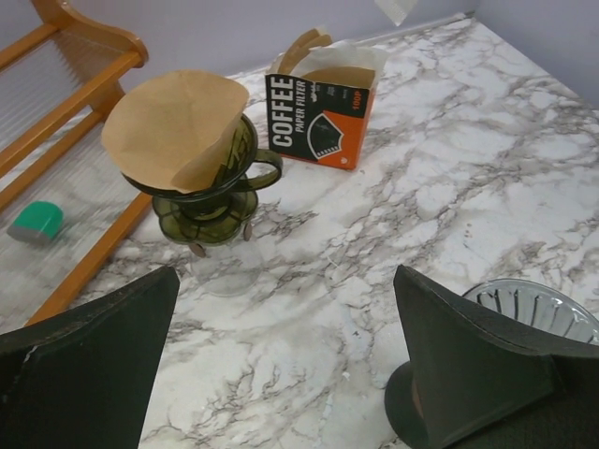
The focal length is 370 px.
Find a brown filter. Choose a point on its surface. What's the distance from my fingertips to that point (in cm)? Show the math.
Where the fingertips would meet: at (285, 275), depth ≈ 14.9 cm
Brown filter: at (167, 135), depth ≈ 26.7 cm
Ahead = object depth − fingertip depth = 26.7 − 14.9 = 11.8 cm
Right of the fingertips ≈ -9.2 cm
Down from the fingertips ≈ -8.8 cm
Total distance = √(ahead² + right² + down²) = √(11.8² + (-9.2)² + (-8.8)²) = 17.4 cm
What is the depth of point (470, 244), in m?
0.48
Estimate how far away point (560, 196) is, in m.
0.53
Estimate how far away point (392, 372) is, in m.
0.40
